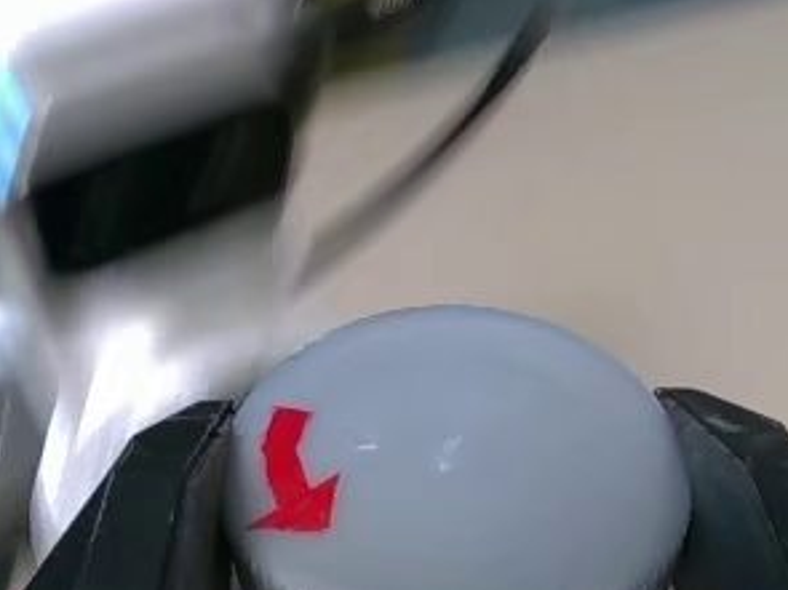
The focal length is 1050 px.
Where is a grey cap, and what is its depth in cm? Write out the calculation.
Pixel: (460, 489)
Edges: (228, 503), (687, 503)
Size in the image = 687 − 228 = 459 px
Actual size ≈ 4.9 cm
Depth = focal length × actual size ÷ size in the image = 1050 × 4.9 ÷ 459 = 11.2 cm
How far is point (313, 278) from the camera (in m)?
0.544
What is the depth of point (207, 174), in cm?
15.7
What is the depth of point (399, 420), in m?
0.118
